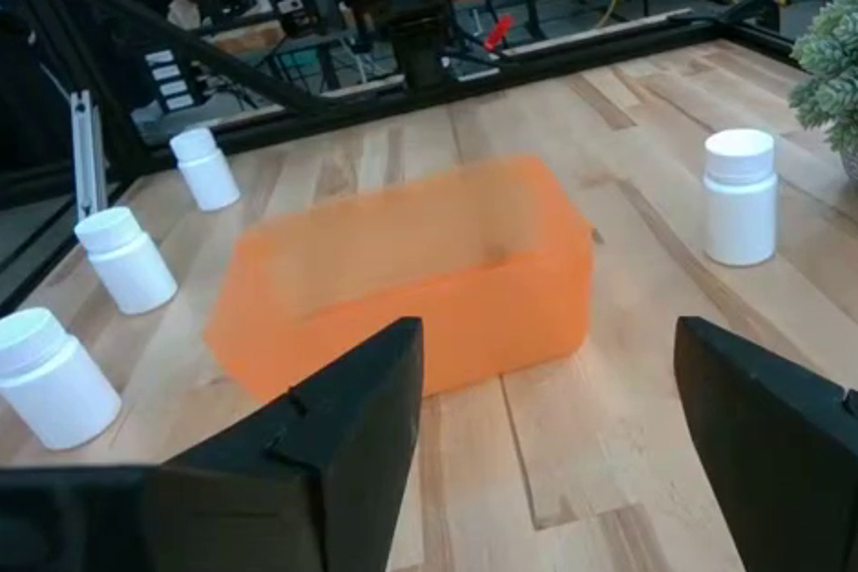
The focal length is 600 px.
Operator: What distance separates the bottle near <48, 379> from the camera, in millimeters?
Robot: I'd estimate 304 mm.
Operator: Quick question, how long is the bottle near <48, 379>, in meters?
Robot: 0.078 m end to end.
